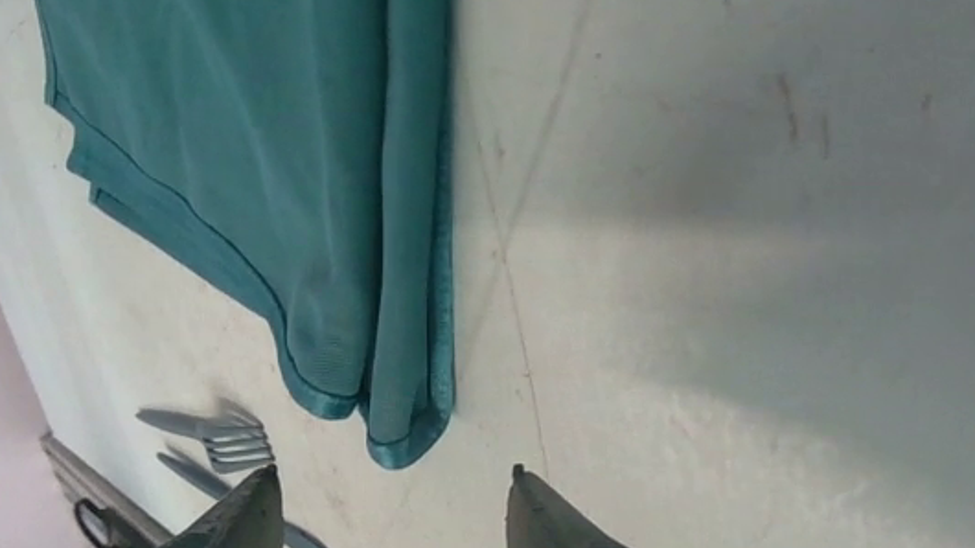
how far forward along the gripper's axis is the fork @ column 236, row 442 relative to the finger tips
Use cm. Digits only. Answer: 11.9
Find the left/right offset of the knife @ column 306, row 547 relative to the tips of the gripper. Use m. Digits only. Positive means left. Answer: 0.039
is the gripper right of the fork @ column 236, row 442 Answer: yes
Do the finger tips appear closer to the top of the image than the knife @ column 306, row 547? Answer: yes
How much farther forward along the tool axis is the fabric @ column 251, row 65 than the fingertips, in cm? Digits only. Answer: 12.8
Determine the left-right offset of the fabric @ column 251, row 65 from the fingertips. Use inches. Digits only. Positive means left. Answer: 1.6
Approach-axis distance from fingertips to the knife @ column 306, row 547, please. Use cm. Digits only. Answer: 8.0
